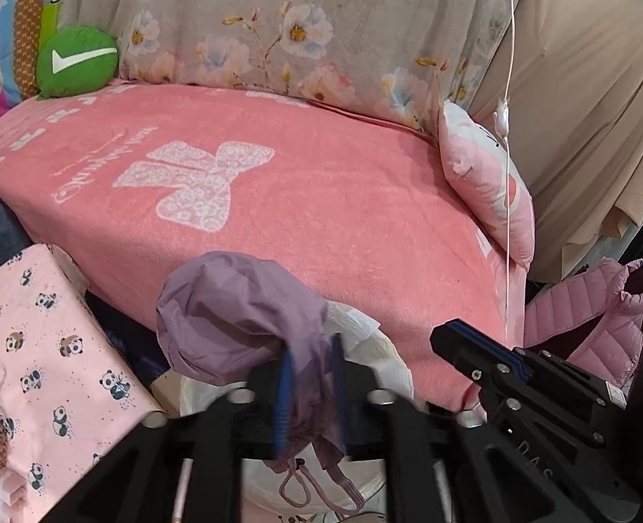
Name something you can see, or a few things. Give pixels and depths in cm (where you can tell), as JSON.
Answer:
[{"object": "crumpled purple cloth bag", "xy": [243, 312], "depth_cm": 11.7}, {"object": "panda-print cloth", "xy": [41, 336]}]

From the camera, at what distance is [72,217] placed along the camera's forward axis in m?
0.304

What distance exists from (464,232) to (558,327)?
433 mm

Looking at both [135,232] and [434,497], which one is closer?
[434,497]

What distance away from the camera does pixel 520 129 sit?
26.48 inches

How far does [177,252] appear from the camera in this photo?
0.324 metres

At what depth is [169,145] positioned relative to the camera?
45.9 centimetres

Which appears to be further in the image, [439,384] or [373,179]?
[373,179]

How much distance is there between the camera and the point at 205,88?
2.427 feet

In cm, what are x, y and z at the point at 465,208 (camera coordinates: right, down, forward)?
(33.4, -12.5, 60.2)

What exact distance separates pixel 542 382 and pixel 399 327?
0.774 feet

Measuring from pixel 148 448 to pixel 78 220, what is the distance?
41.2cm

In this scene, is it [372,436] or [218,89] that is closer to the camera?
[372,436]

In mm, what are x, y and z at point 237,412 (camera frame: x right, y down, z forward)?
(-24, 43, 72)

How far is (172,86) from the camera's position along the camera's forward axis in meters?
0.727

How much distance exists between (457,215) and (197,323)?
55.9 cm

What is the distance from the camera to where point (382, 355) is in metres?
0.329

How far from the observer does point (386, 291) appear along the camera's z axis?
36.1 centimetres
